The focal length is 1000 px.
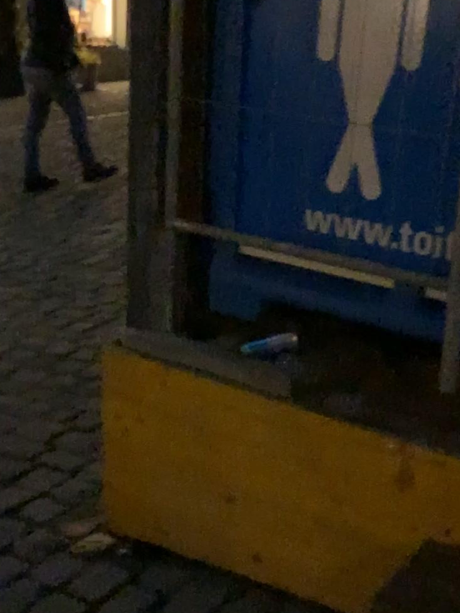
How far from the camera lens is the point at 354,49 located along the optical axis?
81.2 inches

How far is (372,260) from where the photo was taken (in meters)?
2.15

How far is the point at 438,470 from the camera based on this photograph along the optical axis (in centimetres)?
199

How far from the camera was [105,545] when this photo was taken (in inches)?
99.6

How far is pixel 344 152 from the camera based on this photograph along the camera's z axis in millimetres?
2132

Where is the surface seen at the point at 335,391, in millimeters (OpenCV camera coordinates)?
(235, 189, 2237)

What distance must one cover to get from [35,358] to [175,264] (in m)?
1.52

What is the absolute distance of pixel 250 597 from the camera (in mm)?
2286

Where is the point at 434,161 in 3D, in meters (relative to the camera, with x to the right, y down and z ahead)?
(0.41, -0.29, 2.02)

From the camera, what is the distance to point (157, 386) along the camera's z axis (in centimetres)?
238

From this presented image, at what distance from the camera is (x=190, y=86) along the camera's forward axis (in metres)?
2.43

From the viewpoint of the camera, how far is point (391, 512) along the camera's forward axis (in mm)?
2070

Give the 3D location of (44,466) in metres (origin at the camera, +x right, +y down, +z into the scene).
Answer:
(-0.55, 0.48, 3.00)
